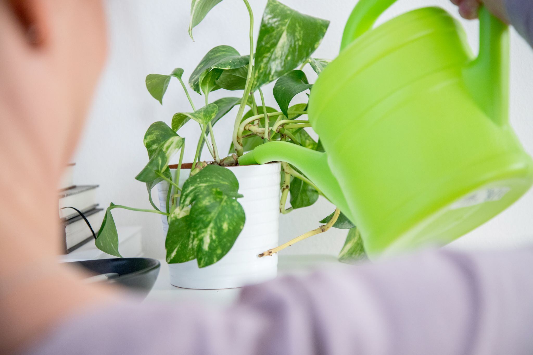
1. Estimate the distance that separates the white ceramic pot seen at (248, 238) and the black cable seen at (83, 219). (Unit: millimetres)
288
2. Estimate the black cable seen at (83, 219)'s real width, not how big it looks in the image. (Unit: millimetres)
4
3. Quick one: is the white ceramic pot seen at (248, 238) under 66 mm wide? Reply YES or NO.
NO
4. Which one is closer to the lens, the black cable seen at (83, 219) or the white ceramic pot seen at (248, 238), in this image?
white ceramic pot
